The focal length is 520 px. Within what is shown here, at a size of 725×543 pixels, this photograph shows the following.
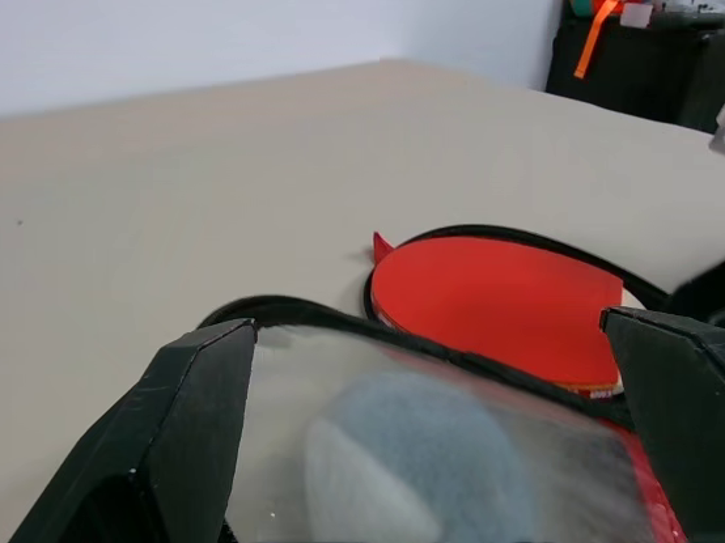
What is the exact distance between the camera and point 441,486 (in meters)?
0.142

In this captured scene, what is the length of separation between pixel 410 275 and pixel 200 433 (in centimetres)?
22.8

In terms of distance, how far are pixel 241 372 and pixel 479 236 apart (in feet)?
0.969

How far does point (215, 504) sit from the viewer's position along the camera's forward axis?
7.8 centimetres

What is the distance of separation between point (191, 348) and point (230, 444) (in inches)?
0.77

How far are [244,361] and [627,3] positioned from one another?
1.335 m

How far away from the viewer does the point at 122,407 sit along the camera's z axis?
0.220 ft

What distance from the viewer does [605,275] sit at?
1.000 feet

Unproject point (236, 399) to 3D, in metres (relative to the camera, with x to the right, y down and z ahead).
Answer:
(-0.023, 0.023, 0.092)

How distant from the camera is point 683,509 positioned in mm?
75

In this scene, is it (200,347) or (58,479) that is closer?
(58,479)

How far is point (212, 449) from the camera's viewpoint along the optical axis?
78mm

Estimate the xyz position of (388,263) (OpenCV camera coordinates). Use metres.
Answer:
(0.016, -0.004, 0.307)

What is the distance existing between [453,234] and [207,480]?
313mm

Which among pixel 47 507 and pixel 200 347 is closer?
pixel 47 507

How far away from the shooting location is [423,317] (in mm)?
249

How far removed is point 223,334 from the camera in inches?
3.54

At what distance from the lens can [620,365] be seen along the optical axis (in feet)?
0.319

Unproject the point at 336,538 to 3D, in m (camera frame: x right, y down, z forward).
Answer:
(-0.007, 0.072, 0.135)
